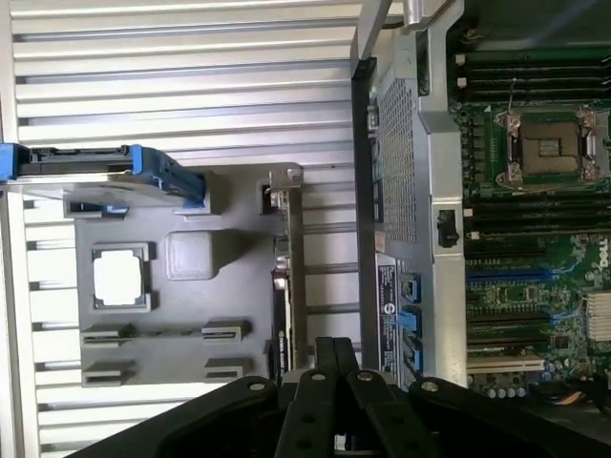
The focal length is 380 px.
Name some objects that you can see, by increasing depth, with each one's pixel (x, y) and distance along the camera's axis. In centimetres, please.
metal computer case: [408, 166]; 23.6 cm
green motherboard: [535, 126]; 34.1 cm

